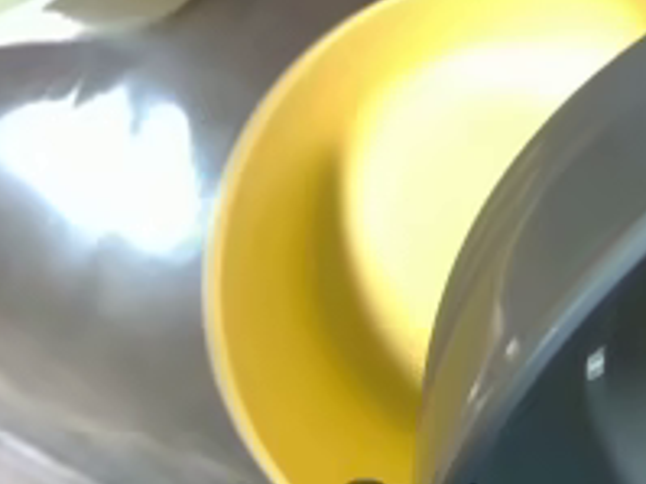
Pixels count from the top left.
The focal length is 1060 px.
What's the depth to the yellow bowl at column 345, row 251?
23cm
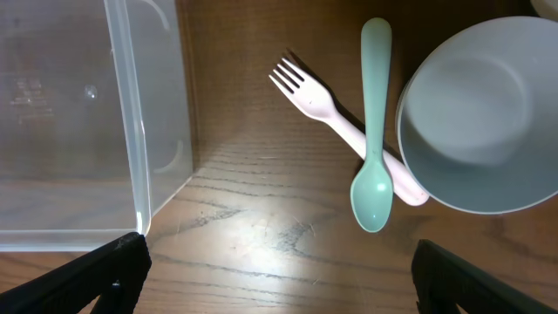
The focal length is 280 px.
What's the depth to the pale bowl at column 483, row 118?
21cm
